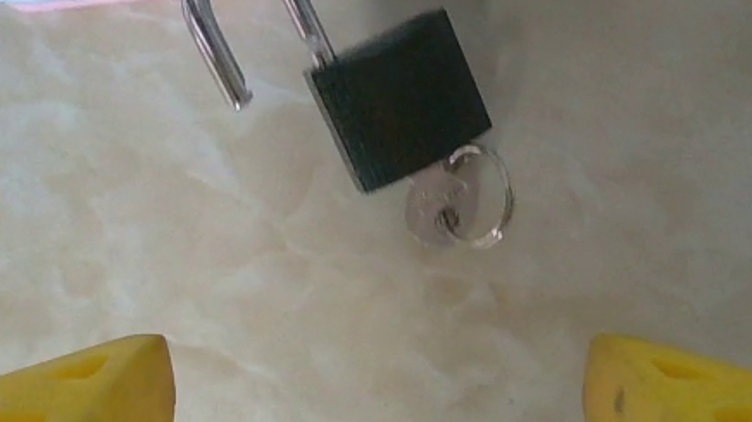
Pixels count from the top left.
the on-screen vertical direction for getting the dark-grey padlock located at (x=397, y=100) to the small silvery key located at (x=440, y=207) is down
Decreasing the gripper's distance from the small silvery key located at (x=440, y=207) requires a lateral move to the right.
